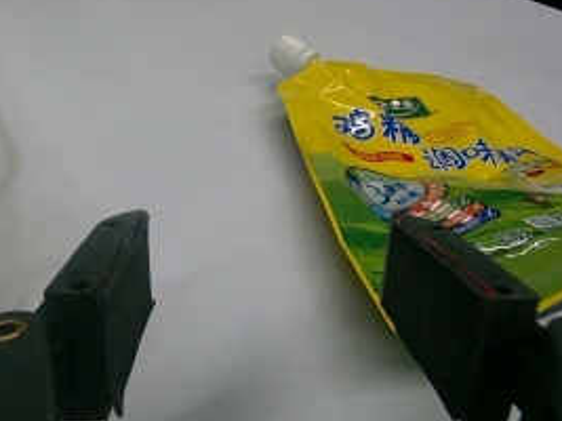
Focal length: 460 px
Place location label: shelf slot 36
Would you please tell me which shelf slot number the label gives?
Shelf slot 36

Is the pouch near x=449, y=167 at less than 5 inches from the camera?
No

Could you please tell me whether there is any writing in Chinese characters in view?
Yes, there are Chinese characters in view.

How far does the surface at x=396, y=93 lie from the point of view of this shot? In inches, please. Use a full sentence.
The camera depth at the surface at x=396, y=93 is 10.5 inches.

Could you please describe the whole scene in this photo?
A yellow and green packet with a white cap and Chinese writing lies on a pale, plain surface. Two dark gripper jaws reach in from the bottom of the view, and part of something pale or translucent shows at the left edge.

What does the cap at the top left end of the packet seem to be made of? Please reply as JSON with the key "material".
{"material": "plastic"}

